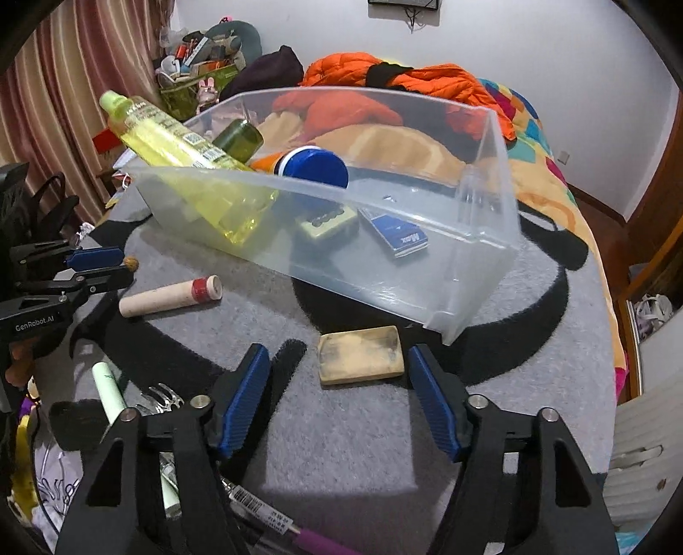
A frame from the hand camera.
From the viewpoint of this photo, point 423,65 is 112.9 cm away.
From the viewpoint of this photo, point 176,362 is 13.1 cm away.
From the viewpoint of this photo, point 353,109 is 19.3 cm away.
